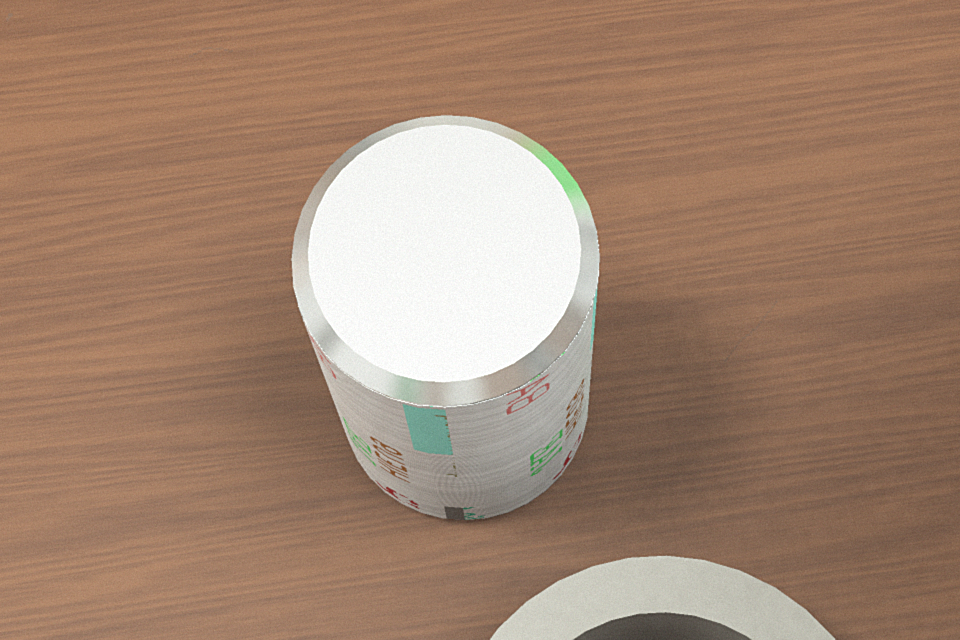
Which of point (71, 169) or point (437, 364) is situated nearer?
point (437, 364)

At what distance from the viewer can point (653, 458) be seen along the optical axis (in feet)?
1.751

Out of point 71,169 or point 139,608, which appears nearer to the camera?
point 139,608

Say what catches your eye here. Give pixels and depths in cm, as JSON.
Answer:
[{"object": "can", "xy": [452, 311], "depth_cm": 42.0}]

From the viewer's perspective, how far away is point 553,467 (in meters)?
0.511

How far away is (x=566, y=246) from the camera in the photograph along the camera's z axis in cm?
42.3

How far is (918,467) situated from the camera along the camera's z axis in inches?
20.89

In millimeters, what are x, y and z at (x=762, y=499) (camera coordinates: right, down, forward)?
(75, 48, 529)

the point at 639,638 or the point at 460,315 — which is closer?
the point at 460,315

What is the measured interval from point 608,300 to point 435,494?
3.27 inches

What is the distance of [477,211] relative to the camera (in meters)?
0.426

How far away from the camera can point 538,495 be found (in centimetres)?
52.6

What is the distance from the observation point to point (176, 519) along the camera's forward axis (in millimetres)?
533

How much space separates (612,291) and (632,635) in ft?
0.322

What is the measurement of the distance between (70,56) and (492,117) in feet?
0.405

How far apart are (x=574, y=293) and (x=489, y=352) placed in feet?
0.072

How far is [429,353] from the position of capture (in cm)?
41.7

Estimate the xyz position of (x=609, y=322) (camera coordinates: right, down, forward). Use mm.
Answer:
(35, 1, 546)
